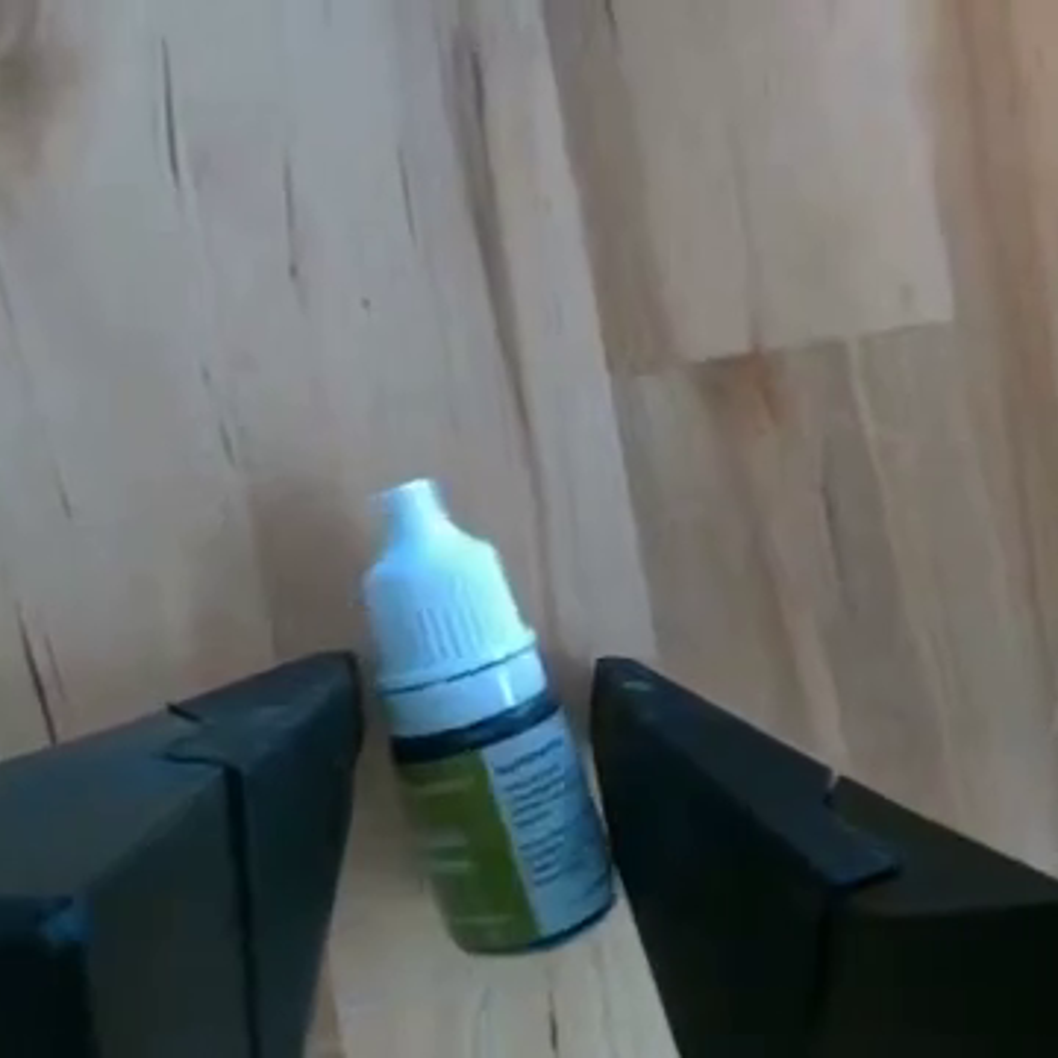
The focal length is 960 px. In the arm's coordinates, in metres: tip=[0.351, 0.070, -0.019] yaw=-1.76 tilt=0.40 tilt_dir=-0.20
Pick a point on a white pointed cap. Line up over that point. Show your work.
White pointed cap: at (445, 603)
Where the gripper would land: (487, 692)
Error right in the image ~ -0.005 m
Error up in the image ~ 0.011 m
Image right, in the arm's axes = (cos(yaw), sin(yaw)) = (cos(-1.76), sin(-1.76)) = (-0.188, -0.982)
Image up, in the arm's axes = (-sin(yaw), cos(yaw)) = (0.982, -0.188)
Move = error right * image right + error up * image up = -0.005 * (-0.188, -0.982) + 0.011 * (0.982, -0.188) = (0.012, 0.003) m
Target = tip + move = (0.351, 0.070) + (0.012, 0.003) = (0.363, 0.073) m
Length of the move = sqrt(0.012**2 + 0.003**2) = 0.012 m
Already lined up (within 0.02 m)? 0.012 < 0.02, so yes
